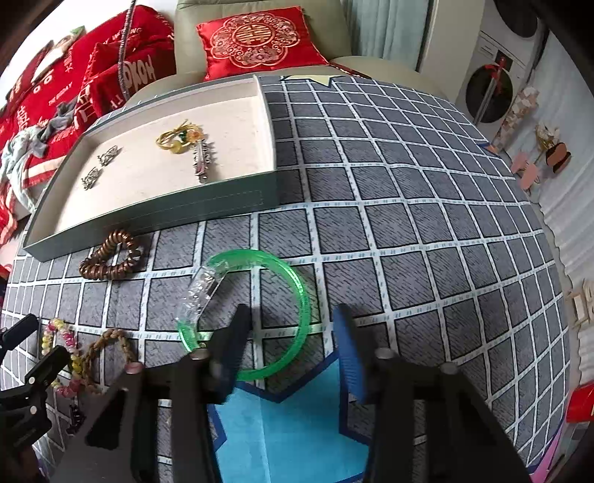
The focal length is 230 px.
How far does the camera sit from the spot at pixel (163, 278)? around 137 millimetres
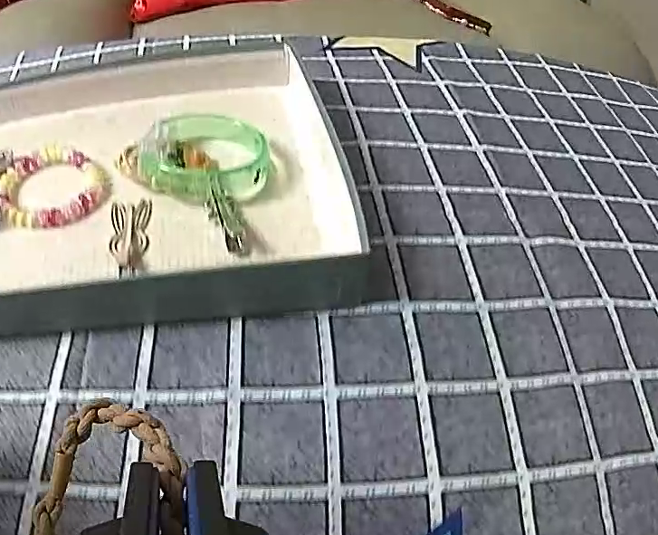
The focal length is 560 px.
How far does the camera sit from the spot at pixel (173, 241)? around 272 millimetres
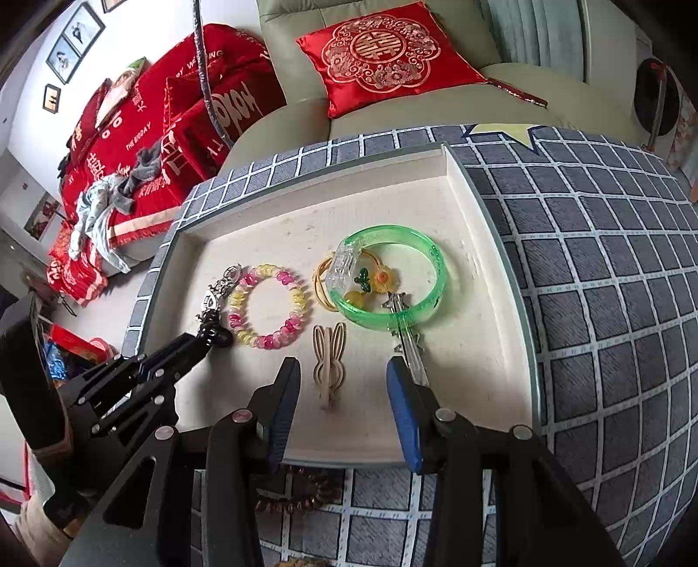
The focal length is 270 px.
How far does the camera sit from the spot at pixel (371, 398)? around 145 millimetres
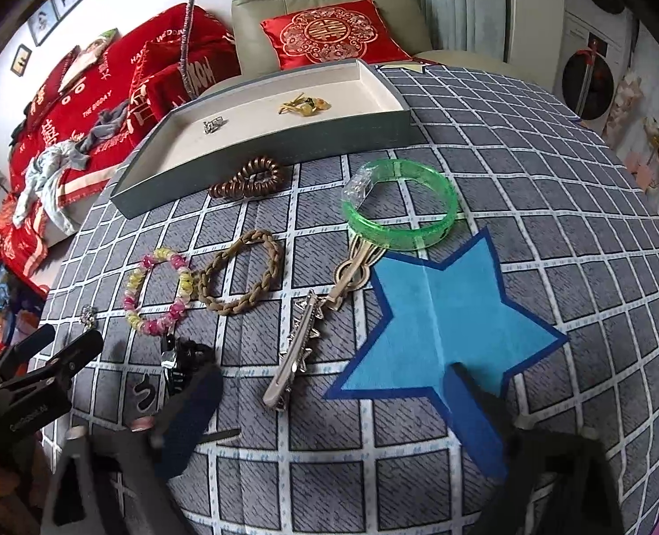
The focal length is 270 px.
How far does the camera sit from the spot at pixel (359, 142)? around 206 millimetres
